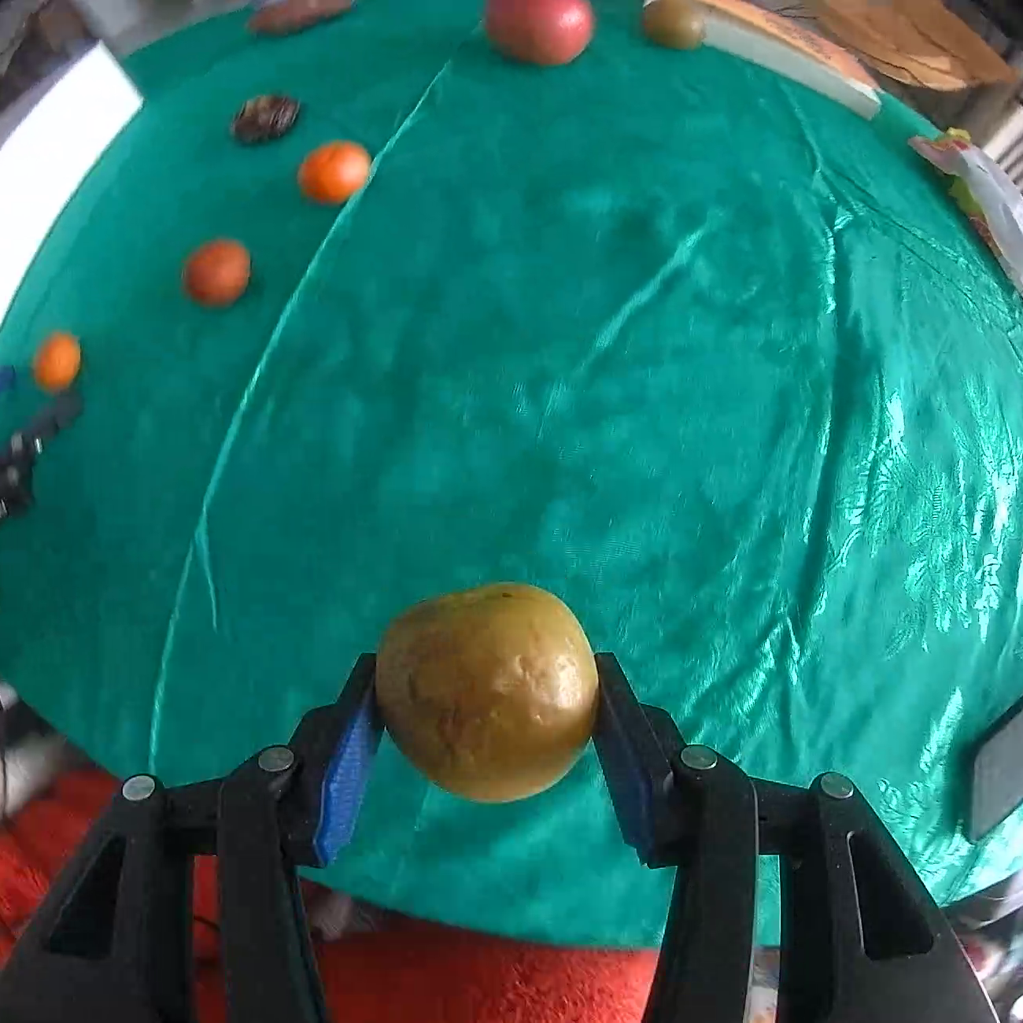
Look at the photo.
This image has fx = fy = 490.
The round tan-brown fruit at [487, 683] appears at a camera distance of 9 centimetres.
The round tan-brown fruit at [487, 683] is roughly 5 centimetres across.
